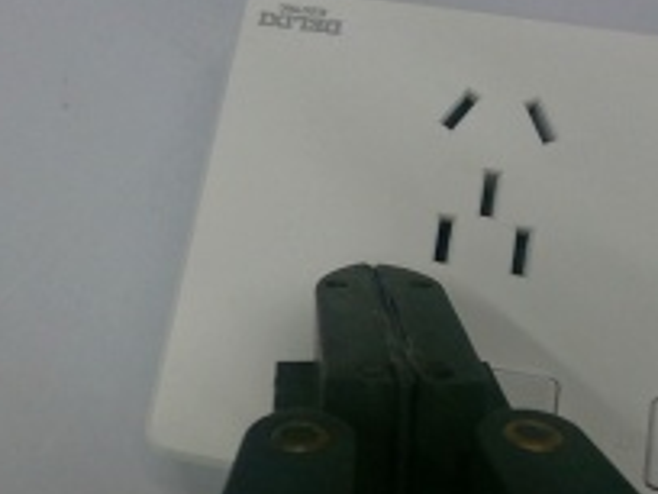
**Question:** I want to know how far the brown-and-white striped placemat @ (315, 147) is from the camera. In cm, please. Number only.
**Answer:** Not in view.

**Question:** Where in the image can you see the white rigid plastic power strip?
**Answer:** (633, 221)

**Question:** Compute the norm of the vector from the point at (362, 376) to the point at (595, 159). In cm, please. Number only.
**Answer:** 6.7

